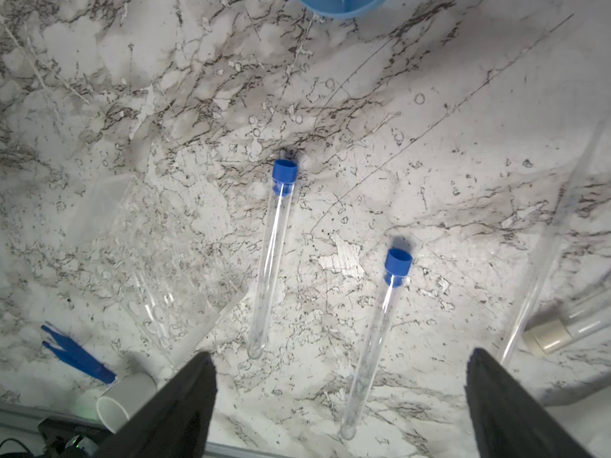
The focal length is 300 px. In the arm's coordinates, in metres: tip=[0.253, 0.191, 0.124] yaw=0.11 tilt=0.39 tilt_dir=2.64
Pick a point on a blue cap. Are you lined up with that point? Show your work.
Blue cap: pixel (283, 167)
Going straight down, the gripper lands at: (388, 237)
Gap right in the image ≈ -0.065 m
Gap up in the image ≈ 0.042 m
Image right, in the arm's axes = (cos(yaw), sin(yaw)) = (cos(0.11), sin(0.11)) = (0.994, 0.110)
Image up, in the arm's axes = (-sin(yaw), cos(yaw)) = (-0.110, 0.994)
Move = gap right × image right + gap up × image up = -0.065 × (0.994, 0.110) + 0.042 × (-0.110, 0.994) = (-0.069, 0.035) m
Target = tip + move = (0.253, 0.191) + (-0.069, 0.035) = (0.184, 0.226) m
Length of the move = √((-0.069)² + 0.035²) = 0.077 m
Lined up (within 0.02 m)? 0.077 ≥ 0.02, so no
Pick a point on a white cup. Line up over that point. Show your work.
White cup: pixel (123, 399)
Going straight down, the gripper lands at: (388, 237)
Gap right in the image ≈ -0.238 m
Gap up in the image ≈ -0.171 m
Image right, in the arm's axes = (cos(yaw), sin(yaw)) = (cos(0.11), sin(0.11)) = (0.994, 0.110)
Image up, in the arm's axes = (-sin(yaw), cos(yaw)) = (-0.110, 0.994)
Move = gap right × image right + gap up × image up = -0.238 × (0.994, 0.110) + (-0.171) × (-0.110, 0.994) = (-0.218, -0.196) m
Target = tip + move = (0.253, 0.191) + (-0.218, -0.196) = (0.035, -0.005) m
Length of the move = √((-0.218)² + (-0.196)²) = 0.293 m
Lined up already (within 0.02 m)? 0.293 ≥ 0.02, so no
